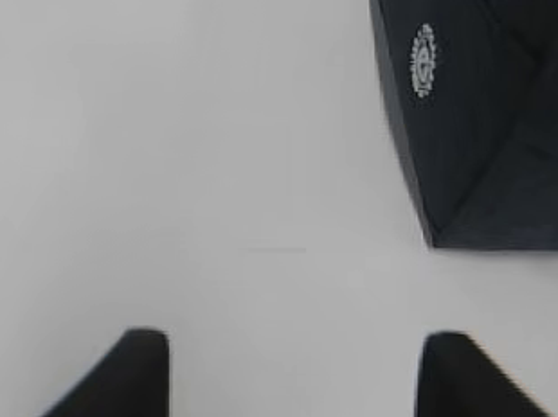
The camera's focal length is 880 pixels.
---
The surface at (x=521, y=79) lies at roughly 33.1 centimeters from the camera.
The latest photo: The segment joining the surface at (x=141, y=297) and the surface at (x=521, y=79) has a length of 18.9 centimeters.
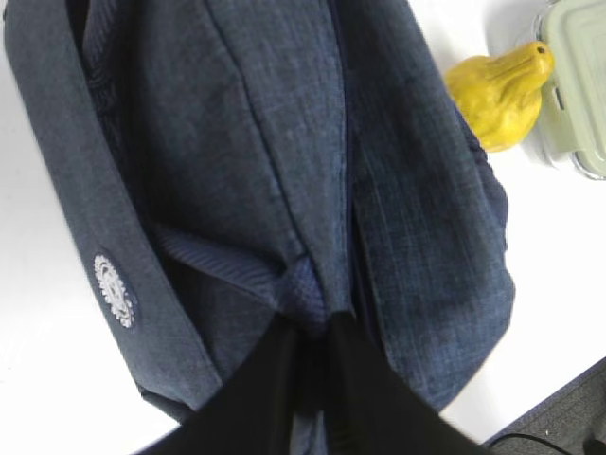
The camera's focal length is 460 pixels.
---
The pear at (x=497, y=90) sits 31.8 centimeters from the camera.
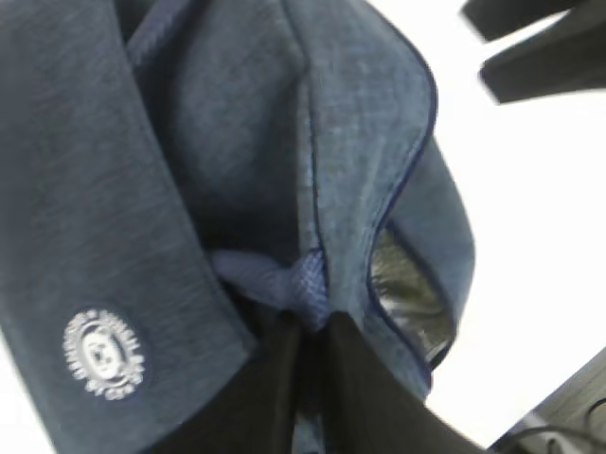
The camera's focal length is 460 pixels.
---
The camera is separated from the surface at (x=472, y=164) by 36.8 centimeters.
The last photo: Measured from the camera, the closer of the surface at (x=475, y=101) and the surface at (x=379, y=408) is the surface at (x=379, y=408).
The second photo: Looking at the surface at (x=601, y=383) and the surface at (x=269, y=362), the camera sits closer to the surface at (x=269, y=362).
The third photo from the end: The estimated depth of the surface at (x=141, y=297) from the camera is 39.9 centimeters.
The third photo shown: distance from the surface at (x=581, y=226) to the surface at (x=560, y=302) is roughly 6.6 centimeters
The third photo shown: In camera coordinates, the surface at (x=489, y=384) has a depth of 33.5 centimeters.
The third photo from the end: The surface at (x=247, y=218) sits 42.6 centimeters from the camera.
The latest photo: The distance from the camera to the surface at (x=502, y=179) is 37.1 centimeters.
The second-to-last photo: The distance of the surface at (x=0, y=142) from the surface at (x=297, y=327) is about 23.4 centimeters.
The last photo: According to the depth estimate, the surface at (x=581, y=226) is 37.8 centimeters from the camera.
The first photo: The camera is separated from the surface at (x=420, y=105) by 42.4 centimeters.
